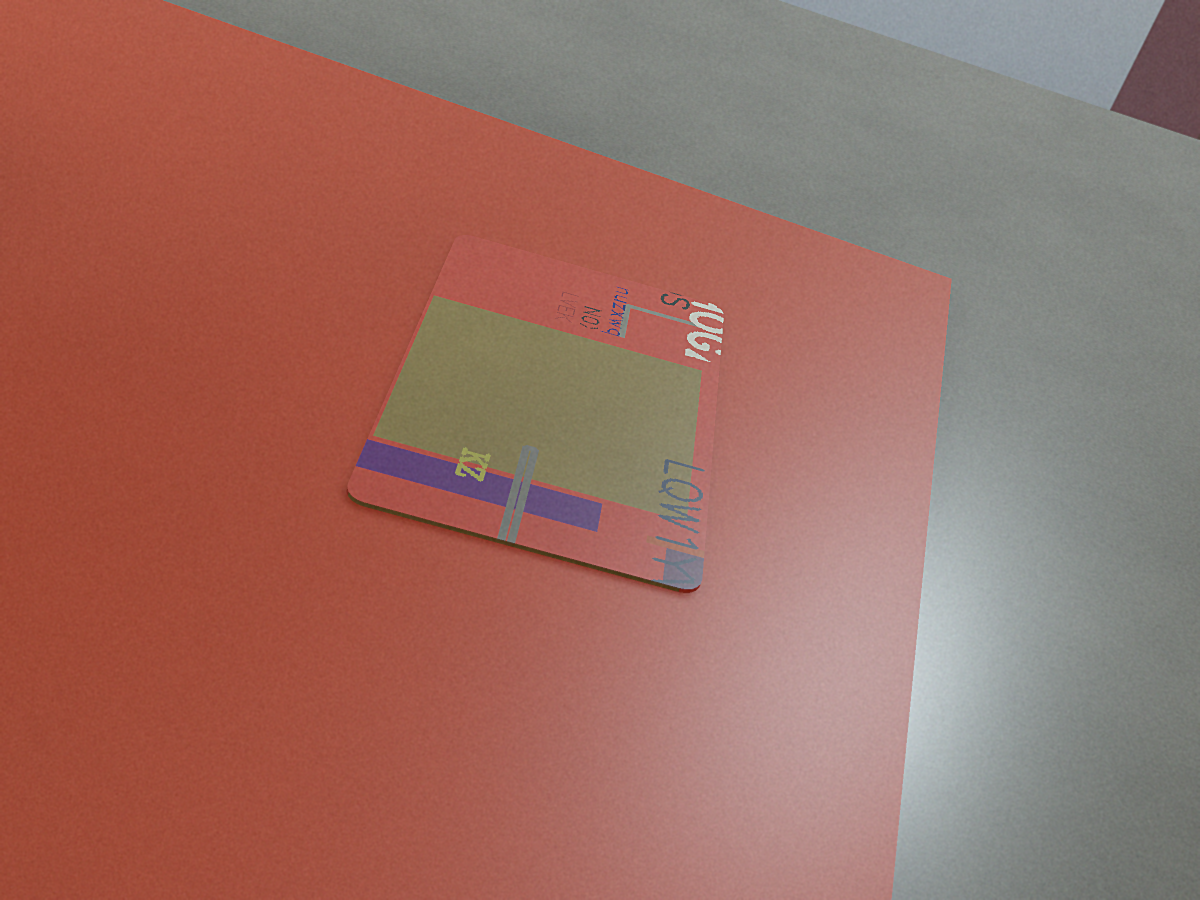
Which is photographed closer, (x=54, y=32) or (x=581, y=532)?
(x=581, y=532)

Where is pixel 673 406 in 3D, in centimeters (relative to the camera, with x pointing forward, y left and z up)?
(24.2, -1.3, 0.8)

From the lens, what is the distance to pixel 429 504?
0.20 m

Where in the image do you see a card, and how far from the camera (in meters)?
[553,416], 0.231 meters

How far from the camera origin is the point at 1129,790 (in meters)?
0.20

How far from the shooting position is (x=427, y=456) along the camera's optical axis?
0.702 feet

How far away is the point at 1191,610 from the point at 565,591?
114 millimetres

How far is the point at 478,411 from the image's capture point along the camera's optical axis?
0.23 m

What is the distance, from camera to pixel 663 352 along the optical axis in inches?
10.05

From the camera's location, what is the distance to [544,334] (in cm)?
25.0

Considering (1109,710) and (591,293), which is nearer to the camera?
(1109,710)

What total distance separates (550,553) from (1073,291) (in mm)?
182

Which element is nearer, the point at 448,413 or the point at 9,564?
the point at 9,564

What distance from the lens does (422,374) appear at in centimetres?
23.1

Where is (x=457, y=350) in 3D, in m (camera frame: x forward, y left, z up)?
(0.239, 0.024, 0.017)

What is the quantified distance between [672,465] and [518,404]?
2.7cm

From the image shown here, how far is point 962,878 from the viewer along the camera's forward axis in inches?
7.04

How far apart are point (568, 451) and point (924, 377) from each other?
3.40 inches
